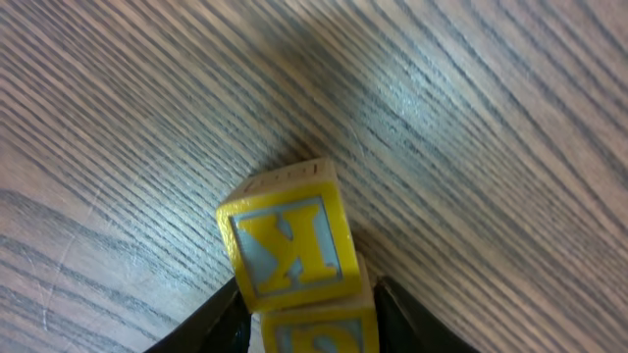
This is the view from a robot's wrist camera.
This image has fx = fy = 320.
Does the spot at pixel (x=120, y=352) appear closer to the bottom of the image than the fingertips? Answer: yes
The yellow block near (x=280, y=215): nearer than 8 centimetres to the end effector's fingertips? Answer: yes
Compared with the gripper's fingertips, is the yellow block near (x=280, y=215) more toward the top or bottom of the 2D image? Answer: top
